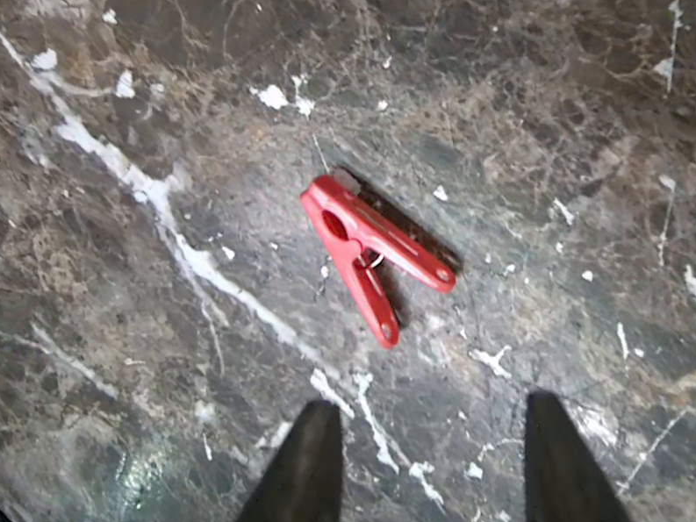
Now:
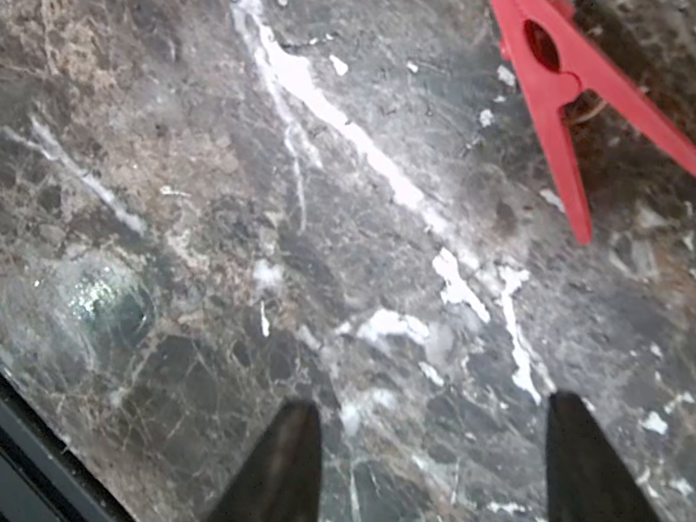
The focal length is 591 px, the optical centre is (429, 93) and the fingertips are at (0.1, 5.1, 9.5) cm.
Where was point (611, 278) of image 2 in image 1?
[422, 368]
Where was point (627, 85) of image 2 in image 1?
[400, 236]
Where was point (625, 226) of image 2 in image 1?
[423, 330]
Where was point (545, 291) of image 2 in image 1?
[384, 387]
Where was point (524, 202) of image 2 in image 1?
[359, 325]
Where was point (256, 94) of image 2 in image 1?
[179, 281]
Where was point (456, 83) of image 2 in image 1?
[301, 253]
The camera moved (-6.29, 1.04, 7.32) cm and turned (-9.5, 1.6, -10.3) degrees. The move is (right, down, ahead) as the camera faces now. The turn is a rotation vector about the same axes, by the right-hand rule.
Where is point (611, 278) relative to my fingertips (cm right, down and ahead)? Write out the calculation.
In image 1: (422, 368)
Lens distortion: small
With the camera's turn undone = (422, 368) rotated by (9.5, -1.6, 10.3) degrees = (369, 251)
Shift in x = 369 - 611 = -242 px
Pixels from centre = 369 - 429 = -60 px
Depth = (focal length · move right - pixels from centre · move ahead) / shift = (591 · (-6.29) - (-60) · 7.32) / (-242) = (-3717.39 - (-439.2)) / (-242) = -3278.19 / (-242) = 13.5 cm
Right of the camera ≈ 4.2 cm
Down from the camera ≈ 4.0 cm
Offset = (right, down, depth) - fingertips = (4.2, 4.0, 13.5) - (0.1, 5.1, 9.5) = (4.1, -1.1, 4.0) cm
Between the fingers? no
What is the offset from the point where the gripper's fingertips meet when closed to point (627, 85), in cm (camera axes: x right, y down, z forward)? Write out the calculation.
In image 1: (400, 236)
Lens distortion: small
With the camera's turn undone = (400, 236) rotated by (9.5, -1.6, 10.3) degrees = (369, 127)
Shift in x = 369 - 627 = -258 px
Pixels from centre = 369 - 429 = -60 px
Depth = (focal length · move right - pixels from centre · move ahead) / shift = (591 · (-6.29) - (-60) · 7.32) / (-258) = (-3717.39 - (-439.2)) / (-258) = -3278.19 / (-258) = 12.7 cm
Right of the camera = (x - centre x) · depth / focal length = (627 - 429) · 12.7 / 591 = 4.3 cm
Down from the camera = (y - centre y) · depth / focal length = (85 - 93) · 12.7 / 591 = -0.2 cm
Offset = (right, down, depth) - fingertips = (4.3, -0.2, 12.7) - (0.1, 5.1, 9.5) = (4.2, -5.3, 3.2) cm
Between the fingers? no
